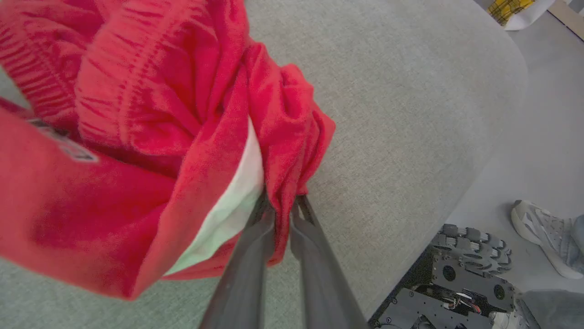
Question: Which is closer: the spot at pixel (x=379, y=254), the spot at pixel (x=378, y=70)?
A) the spot at pixel (x=378, y=70)
B) the spot at pixel (x=379, y=254)
Answer: B) the spot at pixel (x=379, y=254)

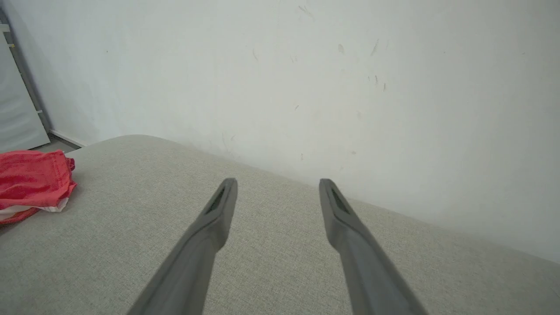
Question: Which is closer: the spot at pixel (x=134, y=161), the spot at pixel (x=293, y=162)?
A) the spot at pixel (x=293, y=162)
B) the spot at pixel (x=134, y=161)
Answer: B) the spot at pixel (x=134, y=161)

